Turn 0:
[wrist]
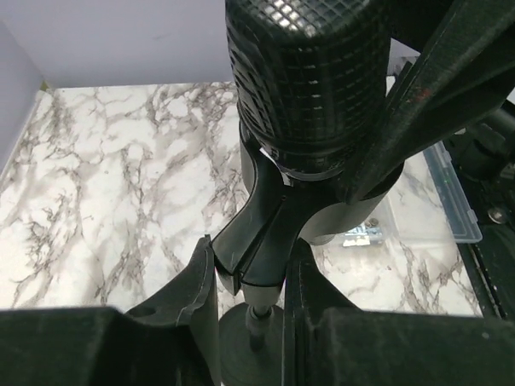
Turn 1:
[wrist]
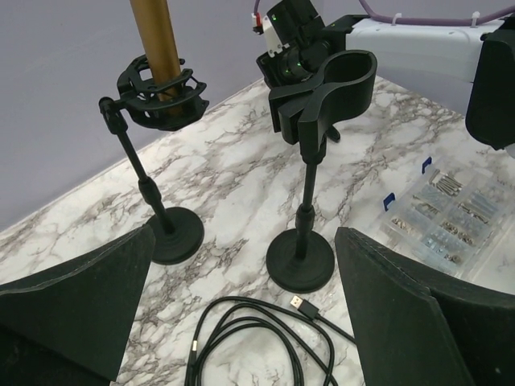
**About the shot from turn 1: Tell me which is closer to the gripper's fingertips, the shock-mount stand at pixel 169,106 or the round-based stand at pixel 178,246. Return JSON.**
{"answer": "shock-mount stand"}

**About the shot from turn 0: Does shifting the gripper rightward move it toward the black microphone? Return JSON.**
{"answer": true}

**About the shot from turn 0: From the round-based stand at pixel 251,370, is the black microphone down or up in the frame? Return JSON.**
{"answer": "up"}

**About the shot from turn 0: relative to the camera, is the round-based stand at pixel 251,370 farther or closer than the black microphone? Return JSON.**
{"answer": "farther"}

